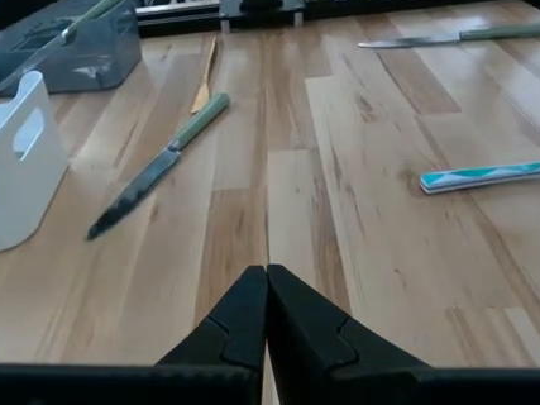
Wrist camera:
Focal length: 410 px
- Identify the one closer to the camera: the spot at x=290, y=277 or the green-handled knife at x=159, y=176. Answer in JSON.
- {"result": "spot at x=290, y=277"}
